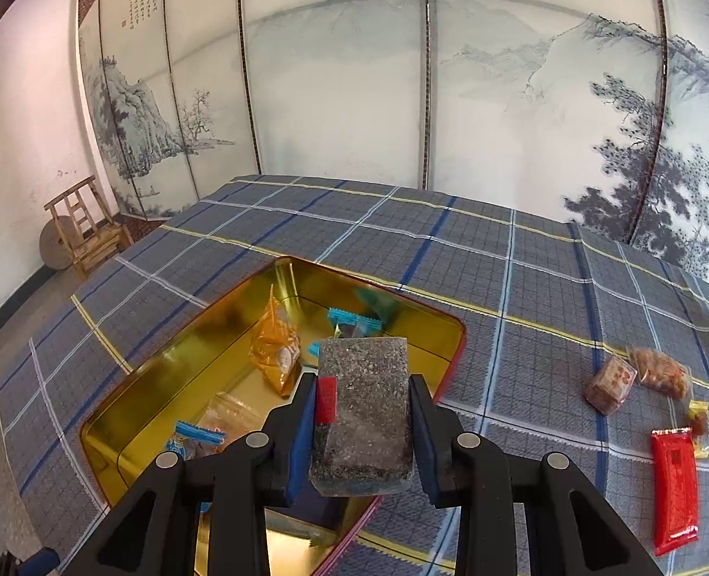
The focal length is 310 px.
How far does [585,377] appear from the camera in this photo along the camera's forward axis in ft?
0.663

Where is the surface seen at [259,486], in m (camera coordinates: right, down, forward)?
(-0.024, 0.050, 0.063)

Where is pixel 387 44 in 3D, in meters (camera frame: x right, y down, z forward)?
(0.065, -0.518, 0.494)

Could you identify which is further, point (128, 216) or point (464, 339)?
point (128, 216)

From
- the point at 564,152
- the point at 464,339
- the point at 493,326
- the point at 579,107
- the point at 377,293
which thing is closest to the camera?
the point at 464,339

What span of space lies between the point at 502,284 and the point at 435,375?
146mm

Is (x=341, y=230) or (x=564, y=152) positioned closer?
(x=341, y=230)

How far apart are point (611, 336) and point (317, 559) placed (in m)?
0.328

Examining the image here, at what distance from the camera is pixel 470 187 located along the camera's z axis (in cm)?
61.8

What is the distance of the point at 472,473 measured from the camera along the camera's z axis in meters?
0.064

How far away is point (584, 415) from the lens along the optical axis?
0.175m

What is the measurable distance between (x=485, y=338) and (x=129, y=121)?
1.638 m

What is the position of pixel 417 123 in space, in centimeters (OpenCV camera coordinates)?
(13.4, -35.8, 58.3)

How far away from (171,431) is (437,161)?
0.666 m

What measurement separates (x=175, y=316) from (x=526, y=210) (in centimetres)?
66.9

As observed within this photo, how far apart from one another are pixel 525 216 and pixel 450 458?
477 mm

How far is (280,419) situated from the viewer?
8.7 cm

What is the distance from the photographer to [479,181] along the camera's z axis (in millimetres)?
599

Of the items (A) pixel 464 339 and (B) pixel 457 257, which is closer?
(A) pixel 464 339

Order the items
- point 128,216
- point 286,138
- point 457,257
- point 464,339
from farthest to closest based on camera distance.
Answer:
point 128,216, point 286,138, point 457,257, point 464,339

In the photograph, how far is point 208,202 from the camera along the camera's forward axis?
554 millimetres

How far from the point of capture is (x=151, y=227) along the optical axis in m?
1.443

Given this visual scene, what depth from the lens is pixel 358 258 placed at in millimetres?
354
